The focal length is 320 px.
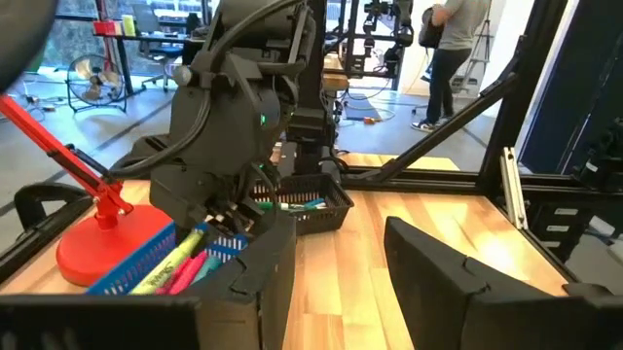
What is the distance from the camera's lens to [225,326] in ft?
0.14

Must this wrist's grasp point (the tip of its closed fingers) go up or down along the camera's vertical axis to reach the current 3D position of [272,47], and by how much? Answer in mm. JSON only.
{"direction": "up", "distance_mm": 120}

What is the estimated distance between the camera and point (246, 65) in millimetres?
208

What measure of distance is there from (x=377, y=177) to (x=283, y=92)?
1.278 feet

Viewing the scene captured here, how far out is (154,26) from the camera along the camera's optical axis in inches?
145.62

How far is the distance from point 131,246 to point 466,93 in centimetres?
445.9

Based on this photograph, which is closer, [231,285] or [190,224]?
[231,285]

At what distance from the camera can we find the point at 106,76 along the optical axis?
354.5cm

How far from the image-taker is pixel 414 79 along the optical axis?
13.148 ft

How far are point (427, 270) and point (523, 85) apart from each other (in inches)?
23.36

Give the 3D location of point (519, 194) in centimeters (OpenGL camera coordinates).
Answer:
(36.7, -3.0, -55.7)

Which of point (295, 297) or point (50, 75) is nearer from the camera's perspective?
point (295, 297)

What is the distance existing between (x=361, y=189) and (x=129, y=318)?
0.60 meters

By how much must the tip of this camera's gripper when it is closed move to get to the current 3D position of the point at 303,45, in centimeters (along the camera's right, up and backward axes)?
(-1.8, 12.4, -13.9)

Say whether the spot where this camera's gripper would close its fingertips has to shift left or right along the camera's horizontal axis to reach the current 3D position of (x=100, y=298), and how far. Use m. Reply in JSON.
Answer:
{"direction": "left", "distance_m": 0.034}

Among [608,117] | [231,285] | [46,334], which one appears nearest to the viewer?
[46,334]

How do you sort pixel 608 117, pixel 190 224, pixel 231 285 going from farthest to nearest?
1. pixel 608 117
2. pixel 190 224
3. pixel 231 285

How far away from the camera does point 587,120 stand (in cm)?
228.2

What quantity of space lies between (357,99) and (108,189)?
394.1 centimetres

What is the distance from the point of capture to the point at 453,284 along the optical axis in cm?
6.4

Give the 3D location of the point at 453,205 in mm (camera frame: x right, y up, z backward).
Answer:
(263, -52, -591)

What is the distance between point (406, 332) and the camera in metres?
0.34

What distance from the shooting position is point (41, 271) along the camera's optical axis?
15.21 inches

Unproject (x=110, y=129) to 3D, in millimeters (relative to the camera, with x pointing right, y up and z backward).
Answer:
(-1991, 474, -3065)

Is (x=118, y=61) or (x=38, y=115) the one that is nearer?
(x=38, y=115)

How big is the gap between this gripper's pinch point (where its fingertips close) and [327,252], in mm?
356

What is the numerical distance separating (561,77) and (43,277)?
10.606 feet
